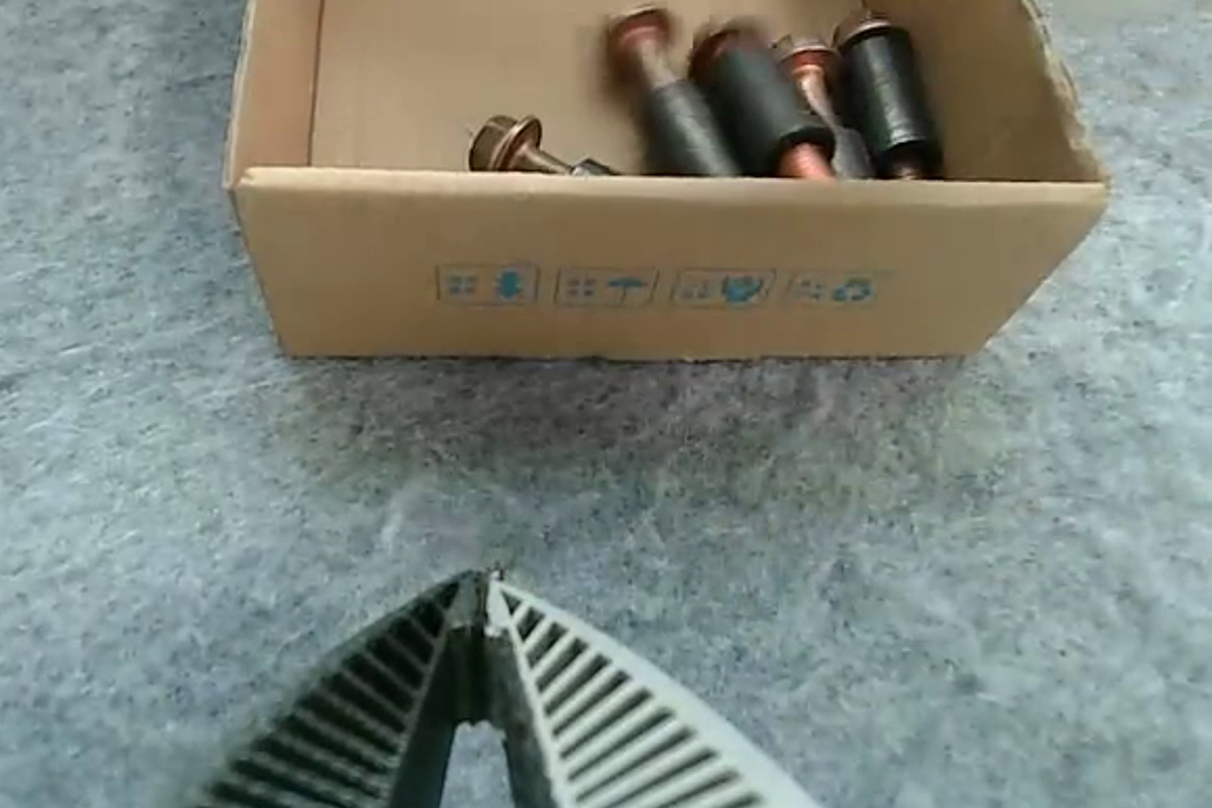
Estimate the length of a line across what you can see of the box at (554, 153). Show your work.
Physical size ≈ 15.2 cm
Endpoints: (229, 153), (1091, 153)
Apparent size = 1091 - 229 = 862 px
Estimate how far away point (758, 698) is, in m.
0.169
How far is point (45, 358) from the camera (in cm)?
19.4
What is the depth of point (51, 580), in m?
0.172
